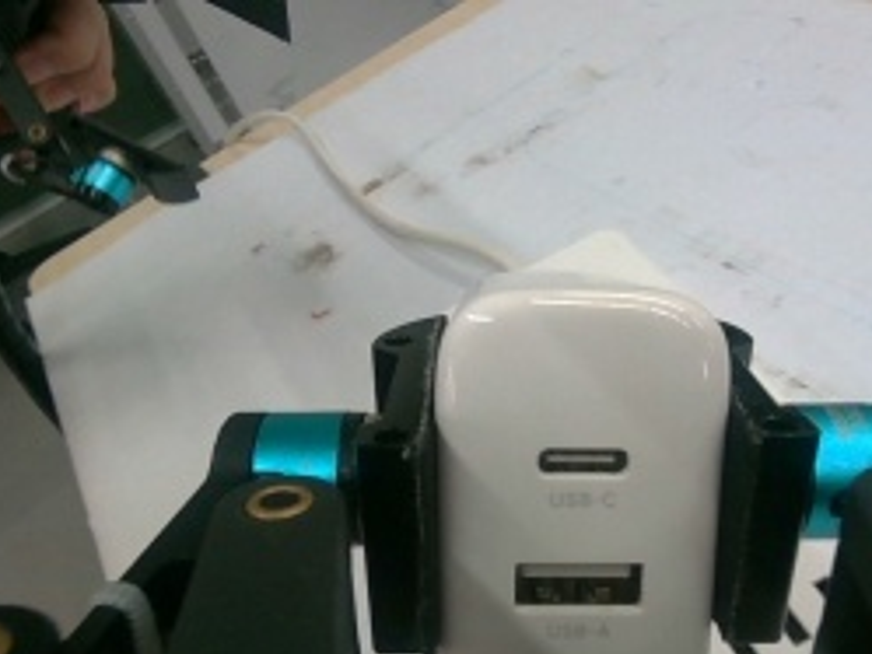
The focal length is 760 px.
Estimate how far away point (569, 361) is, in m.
0.087
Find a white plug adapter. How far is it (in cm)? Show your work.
Pixel: (583, 361)
Opposite edges: (443, 507), (716, 507)
Apparent size = 716 - 443 = 273 px
Actual size ≈ 3.3 cm
Depth = focal length * actual size / apparent size = 760 * 3.3 / 273 = 9.2 cm
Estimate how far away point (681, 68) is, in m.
0.453
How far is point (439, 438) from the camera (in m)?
0.090
